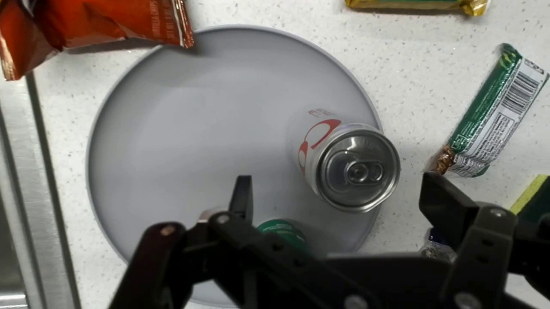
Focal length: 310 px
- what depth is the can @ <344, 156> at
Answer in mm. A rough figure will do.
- 194 mm
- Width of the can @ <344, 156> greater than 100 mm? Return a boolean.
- false
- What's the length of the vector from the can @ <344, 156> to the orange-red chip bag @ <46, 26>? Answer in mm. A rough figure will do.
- 222 mm
